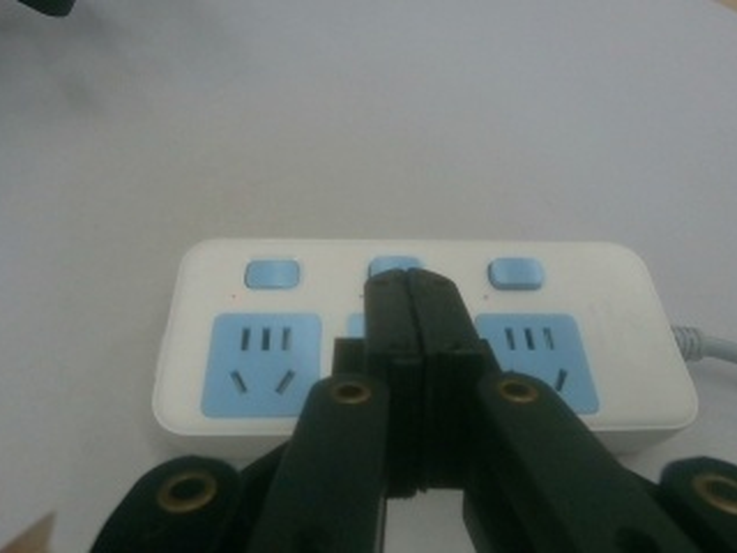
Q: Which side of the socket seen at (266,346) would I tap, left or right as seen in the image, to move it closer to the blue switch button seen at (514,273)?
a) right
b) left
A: b
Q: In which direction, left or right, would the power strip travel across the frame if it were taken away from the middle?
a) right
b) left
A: a
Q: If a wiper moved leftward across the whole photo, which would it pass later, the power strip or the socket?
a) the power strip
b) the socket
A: b
